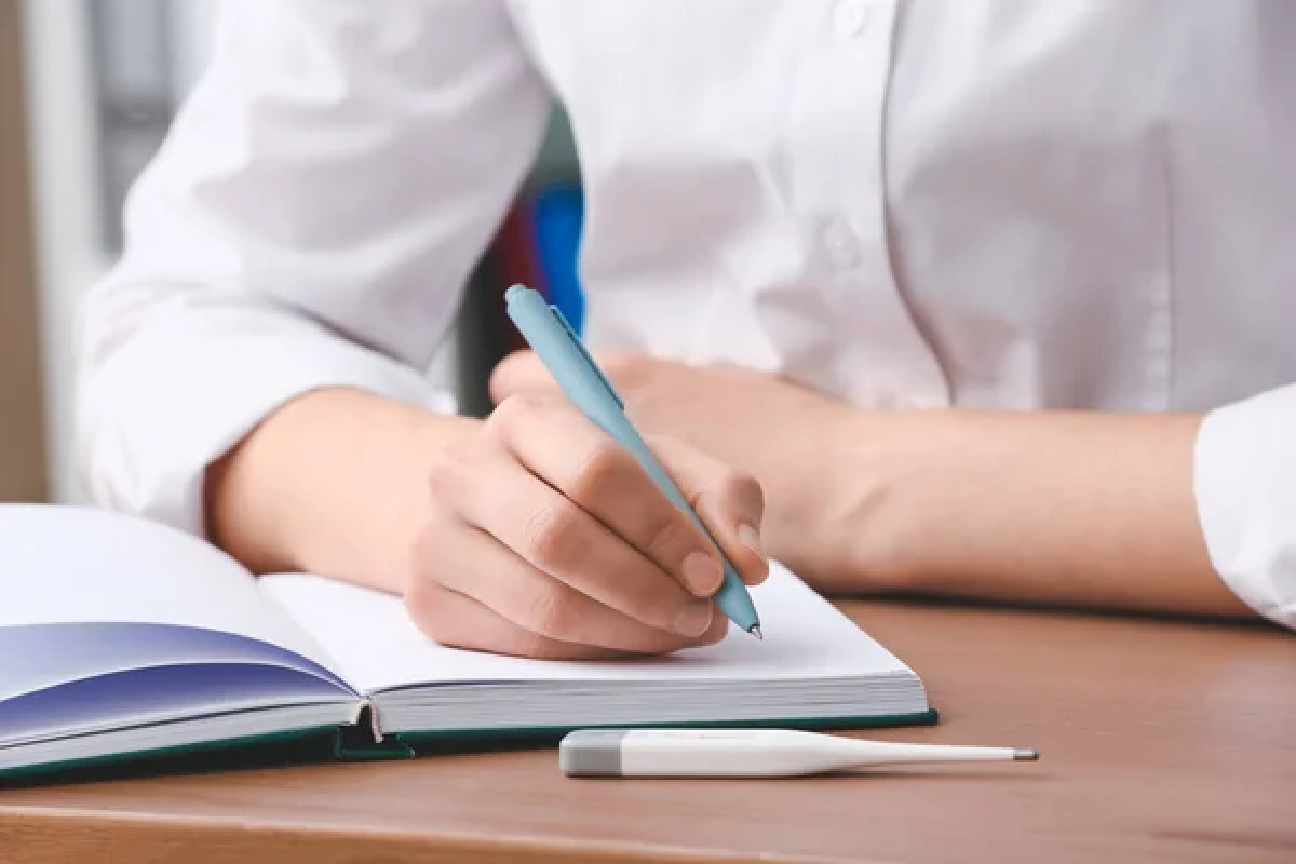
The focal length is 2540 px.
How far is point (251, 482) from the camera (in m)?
0.940
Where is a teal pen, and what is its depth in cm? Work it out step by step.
Position in the image: (612, 420)
Edges: (513, 286), (759, 636)
Size in the image = √((759 − 513)² + (636 − 286)²) = 428 px
Real size ≈ 12.5 cm
Depth = focal length × real size ÷ size in the image = 2540 × 12.5 ÷ 428 = 74.2 cm
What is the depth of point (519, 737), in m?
0.692
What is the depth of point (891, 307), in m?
1.011
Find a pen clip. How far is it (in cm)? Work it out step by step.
Position in the image: (586, 355)
Edges: (551, 305), (625, 409)
Size in the image = √((625 − 551)² + (409 − 305)²) = 128 px
Real size ≈ 3.7 cm
Depth = focal length × real size ÷ size in the image = 2540 × 3.7 ÷ 128 = 73.4 cm
